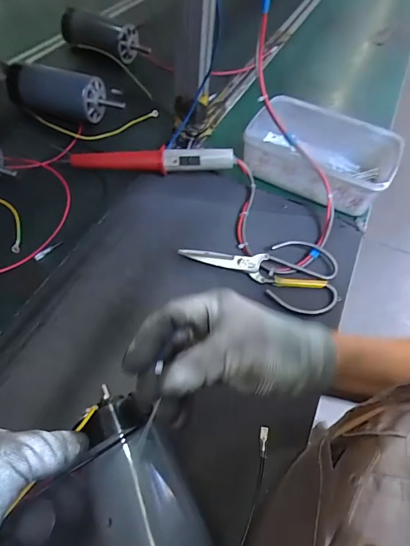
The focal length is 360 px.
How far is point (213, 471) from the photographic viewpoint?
12.73 inches

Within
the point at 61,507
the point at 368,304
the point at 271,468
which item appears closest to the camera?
the point at 61,507

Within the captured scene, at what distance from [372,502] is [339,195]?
0.438 meters

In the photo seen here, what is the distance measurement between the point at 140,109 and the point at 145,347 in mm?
644

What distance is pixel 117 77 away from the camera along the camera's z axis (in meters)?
0.746

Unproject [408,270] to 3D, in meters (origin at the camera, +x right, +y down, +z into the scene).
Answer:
(0.824, -0.008, 1.467)

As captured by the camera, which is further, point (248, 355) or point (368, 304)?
point (368, 304)

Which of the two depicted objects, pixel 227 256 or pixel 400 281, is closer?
pixel 227 256

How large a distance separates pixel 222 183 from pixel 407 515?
48.0cm

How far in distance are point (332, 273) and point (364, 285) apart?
0.991 metres

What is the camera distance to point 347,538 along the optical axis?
0.503 feet

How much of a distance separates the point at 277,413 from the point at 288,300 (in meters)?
0.148

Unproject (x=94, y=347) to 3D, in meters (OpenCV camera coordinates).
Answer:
(-0.124, 0.084, 0.395)

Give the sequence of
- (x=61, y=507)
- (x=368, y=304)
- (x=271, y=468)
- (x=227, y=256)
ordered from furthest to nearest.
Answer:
(x=368, y=304) > (x=227, y=256) > (x=271, y=468) > (x=61, y=507)

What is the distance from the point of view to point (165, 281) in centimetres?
44.1

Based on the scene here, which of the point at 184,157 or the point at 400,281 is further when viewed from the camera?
the point at 400,281

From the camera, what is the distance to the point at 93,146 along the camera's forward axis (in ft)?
2.099

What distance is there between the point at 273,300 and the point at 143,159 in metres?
0.296

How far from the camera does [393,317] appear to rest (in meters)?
1.297

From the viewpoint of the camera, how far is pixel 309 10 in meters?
1.208

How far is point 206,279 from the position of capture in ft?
1.476

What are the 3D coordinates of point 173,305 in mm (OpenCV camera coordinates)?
(-23, 24, 263)

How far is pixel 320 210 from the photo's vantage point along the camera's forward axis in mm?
550
